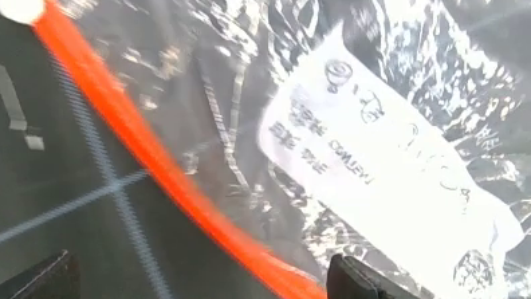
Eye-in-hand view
Input: How far to the side of the end effector does the white label located at <341, 133> lie?
Output: 56 millimeters to the right
Input: Along the gripper's forward direction, how far do the fingertips have left to the white label located at <341, 133>?
Output: 80 millimeters
